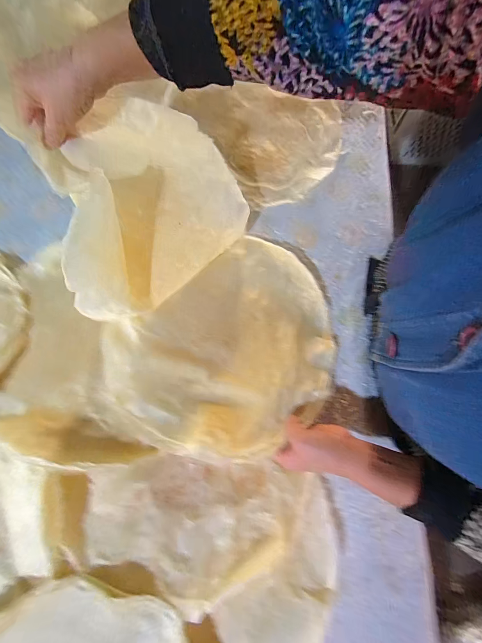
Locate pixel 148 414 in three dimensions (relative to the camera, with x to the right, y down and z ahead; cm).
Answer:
(-13.4, 13.4, 41.1)

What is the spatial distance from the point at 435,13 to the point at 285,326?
1.175 feet

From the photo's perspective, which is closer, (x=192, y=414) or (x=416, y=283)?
(x=416, y=283)

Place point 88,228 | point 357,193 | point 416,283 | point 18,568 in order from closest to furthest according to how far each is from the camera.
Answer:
point 416,283 < point 88,228 < point 18,568 < point 357,193

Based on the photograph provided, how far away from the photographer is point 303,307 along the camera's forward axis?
482 millimetres

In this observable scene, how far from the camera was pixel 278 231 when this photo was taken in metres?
0.529

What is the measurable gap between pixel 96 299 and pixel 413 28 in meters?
0.400

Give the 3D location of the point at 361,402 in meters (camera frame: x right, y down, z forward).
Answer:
(0.190, 0.127, 0.450)

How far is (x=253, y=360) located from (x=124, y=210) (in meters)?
0.289

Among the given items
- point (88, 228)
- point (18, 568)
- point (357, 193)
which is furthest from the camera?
point (357, 193)

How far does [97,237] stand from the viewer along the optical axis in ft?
1.103

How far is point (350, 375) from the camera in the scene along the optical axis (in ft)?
1.525

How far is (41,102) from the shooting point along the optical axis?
0.308m

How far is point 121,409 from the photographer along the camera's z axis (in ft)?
1.364

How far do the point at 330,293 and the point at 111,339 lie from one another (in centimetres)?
37.2

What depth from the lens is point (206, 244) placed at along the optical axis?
469mm

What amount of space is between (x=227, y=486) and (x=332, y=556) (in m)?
0.169

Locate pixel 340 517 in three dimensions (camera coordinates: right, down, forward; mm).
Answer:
(143, 280, 407)

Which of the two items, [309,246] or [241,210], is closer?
[241,210]

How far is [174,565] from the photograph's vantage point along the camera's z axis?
1.225ft

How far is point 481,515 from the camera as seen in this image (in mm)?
290

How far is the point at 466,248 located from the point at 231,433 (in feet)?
1.072

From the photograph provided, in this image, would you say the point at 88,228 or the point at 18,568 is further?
the point at 18,568
